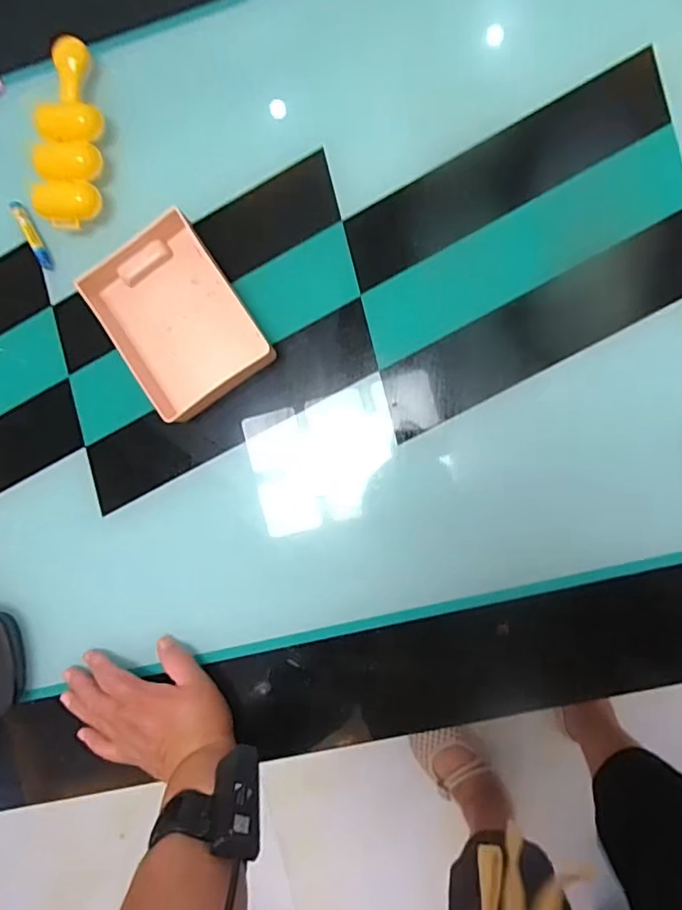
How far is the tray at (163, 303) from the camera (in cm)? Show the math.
Edges: (125, 244), (225, 395)
Actual span ≈ 16.3 cm
Span in pixels = sqrt((225 - 125)^2 + (395 - 244)^2) = 181 px
Focal length ≈ 560 px
Depth = focal length * actual span / span in pixels = 560 * 16.3 / 181 = 50.4 cm
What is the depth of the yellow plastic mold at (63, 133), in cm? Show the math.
Edges: (71, 35), (64, 230)
Actual span ≈ 17.8 cm
Span in pixels = sqrt((71 - 64)^2 + (230 - 35)^2) = 195 px
Depth = focal length * actual span / span in pixels = 560 * 17.8 / 195 = 51.1 cm
